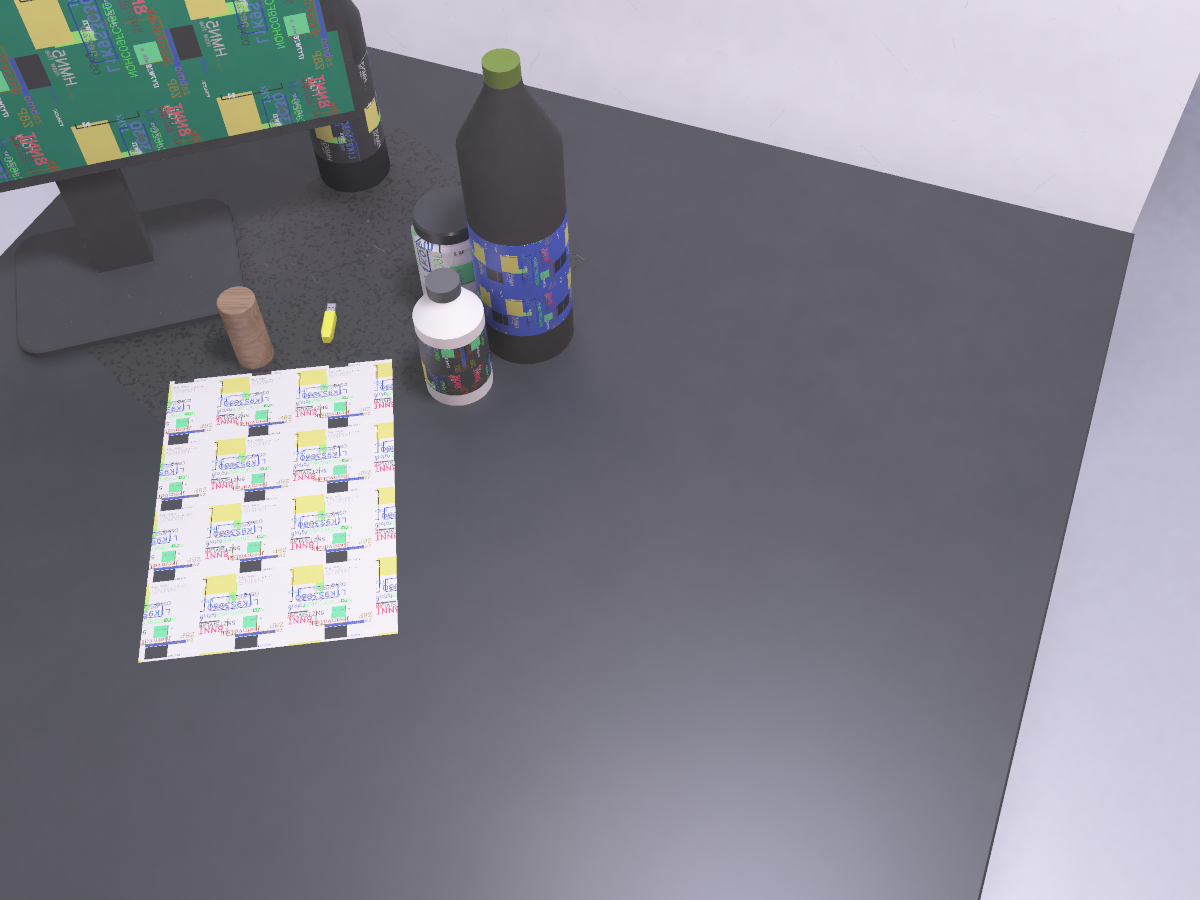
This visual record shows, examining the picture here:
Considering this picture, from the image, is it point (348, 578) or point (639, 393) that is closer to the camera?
point (348, 578)

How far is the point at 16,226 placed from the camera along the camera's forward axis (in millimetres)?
2434

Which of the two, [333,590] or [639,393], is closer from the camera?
[333,590]

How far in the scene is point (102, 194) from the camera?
121.4cm

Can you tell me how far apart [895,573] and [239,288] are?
0.639m

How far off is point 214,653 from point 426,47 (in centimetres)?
92.2

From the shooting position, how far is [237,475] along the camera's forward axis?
1.143m

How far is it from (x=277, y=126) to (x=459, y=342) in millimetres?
288

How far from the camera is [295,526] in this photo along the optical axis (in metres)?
1.109

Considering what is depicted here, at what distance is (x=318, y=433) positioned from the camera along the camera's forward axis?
1.169 metres

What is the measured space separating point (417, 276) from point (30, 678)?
519 millimetres

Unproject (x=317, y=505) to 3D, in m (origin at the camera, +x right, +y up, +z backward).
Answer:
(-0.248, -0.049, -1.121)

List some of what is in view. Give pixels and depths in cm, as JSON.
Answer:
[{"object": "cylinder", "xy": [245, 327], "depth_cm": 117.1}]

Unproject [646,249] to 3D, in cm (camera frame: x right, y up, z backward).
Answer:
(4.7, 20.4, -130.0)

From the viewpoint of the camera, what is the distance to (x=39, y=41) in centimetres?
106.7

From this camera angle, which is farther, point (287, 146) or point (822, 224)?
point (287, 146)

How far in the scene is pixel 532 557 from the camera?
1.085 metres

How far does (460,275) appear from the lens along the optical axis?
3.904 feet
